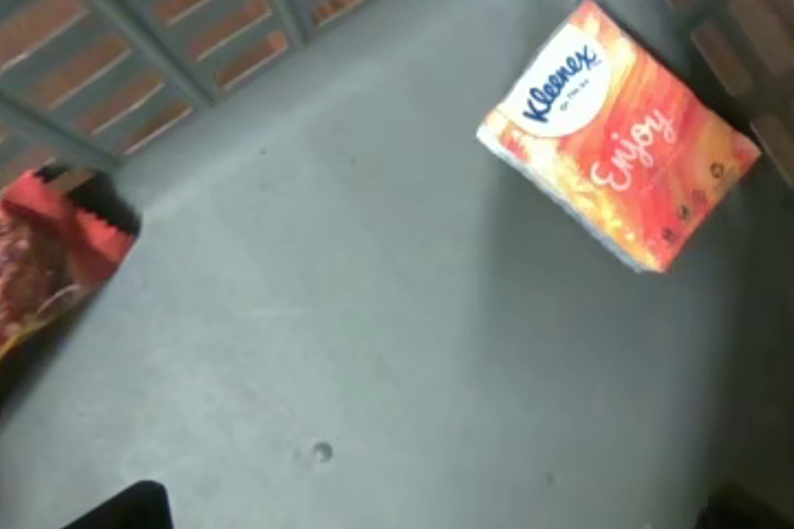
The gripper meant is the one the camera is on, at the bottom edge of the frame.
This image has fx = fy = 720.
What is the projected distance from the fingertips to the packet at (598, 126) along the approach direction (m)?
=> 0.144 meters
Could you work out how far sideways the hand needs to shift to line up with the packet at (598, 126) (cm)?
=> right: 5.1 centimeters
